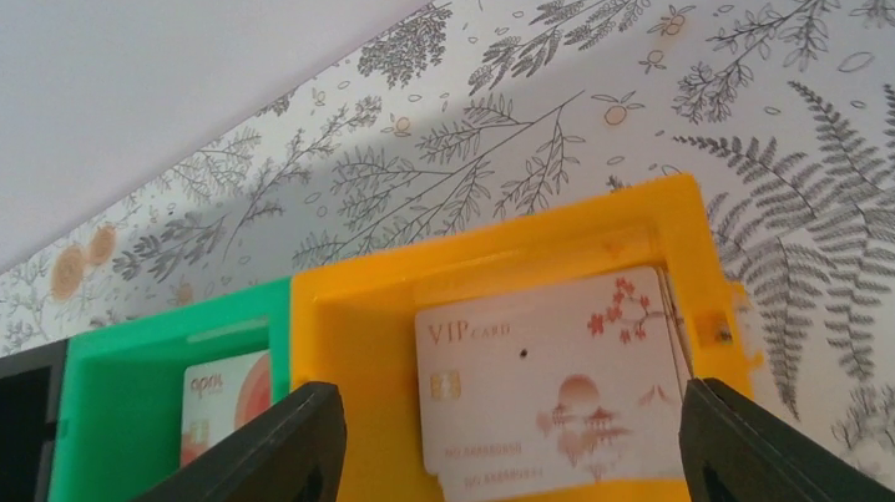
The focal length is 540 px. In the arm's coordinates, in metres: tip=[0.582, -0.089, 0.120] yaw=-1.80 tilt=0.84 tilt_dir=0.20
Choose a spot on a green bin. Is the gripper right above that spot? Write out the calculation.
Green bin: pixel (129, 361)
Where the gripper would land: (621, 400)
Error right in the image ≈ -0.187 m
Error up in the image ≈ 0.013 m
Image right, in the arm's axes = (cos(yaw), sin(yaw)) = (cos(-1.80), sin(-1.80)) = (-0.227, -0.974)
Image up, in the arm's axes = (-sin(yaw), cos(yaw)) = (0.974, -0.227)
Move = error right × image right + error up × image up = -0.187 × (-0.227, -0.974) + 0.013 × (0.974, -0.227) = (0.055, 0.179) m
Target = tip + move = (0.582, -0.089) + (0.055, 0.179) = (0.637, 0.090) m
Distance to move = √(0.055² + 0.179²) = 0.187 m
Lined up (within 0.02 m)? 0.187 ≥ 0.02, so no
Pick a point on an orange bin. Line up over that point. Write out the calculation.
Orange bin: pixel (638, 227)
Where the gripper would land: (621, 400)
Error right in the image ≈ 0.018 m
Error up in the image ≈ 0.039 m
Image right, in the arm's axes = (cos(yaw), sin(yaw)) = (cos(-1.80), sin(-1.80)) = (-0.227, -0.974)
Image up, in the arm's axes = (-sin(yaw), cos(yaw)) = (0.974, -0.227)
Move = error right × image right + error up × image up = 0.018 × (-0.227, -0.974) + 0.039 × (0.974, -0.227) = (0.034, -0.026) m
Target = tip + move = (0.582, -0.089) + (0.034, -0.026) = (0.616, -0.115) m
Distance to move = √(0.034² + (-0.026)²) = 0.043 m
Lined up before moving (within 0.02 m)? 0.043 ≥ 0.02, so no
